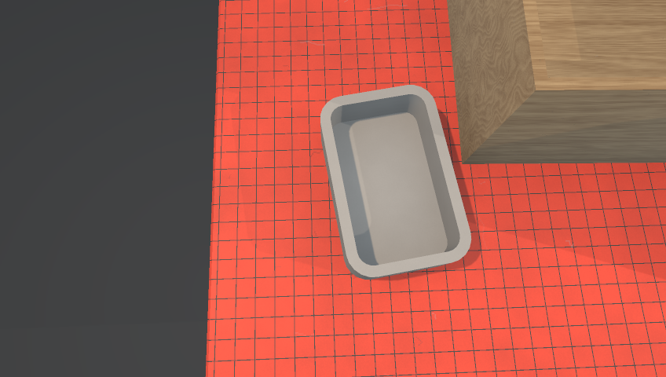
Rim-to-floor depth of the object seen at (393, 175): 2.7 centimeters
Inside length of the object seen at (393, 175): 10.2 centimeters
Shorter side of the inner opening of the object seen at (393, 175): 6.2 centimeters
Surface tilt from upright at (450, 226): 0°
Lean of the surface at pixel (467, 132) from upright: 0°
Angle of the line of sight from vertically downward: 15°
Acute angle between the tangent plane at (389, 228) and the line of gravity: 90°
